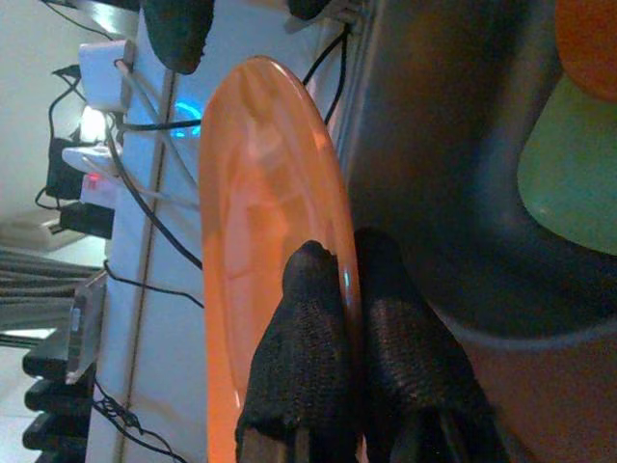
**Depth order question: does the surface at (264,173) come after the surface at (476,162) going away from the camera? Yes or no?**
No.

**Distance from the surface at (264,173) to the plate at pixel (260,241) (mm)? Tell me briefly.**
Best guess: 37 millimeters.

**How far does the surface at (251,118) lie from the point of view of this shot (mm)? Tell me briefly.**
Somewhere near 175 millimeters.

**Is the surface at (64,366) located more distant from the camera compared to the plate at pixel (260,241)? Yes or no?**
Yes.

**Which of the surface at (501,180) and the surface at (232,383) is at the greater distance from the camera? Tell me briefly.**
the surface at (501,180)

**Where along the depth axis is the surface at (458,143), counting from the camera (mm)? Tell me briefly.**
Estimated at 393 millimeters.

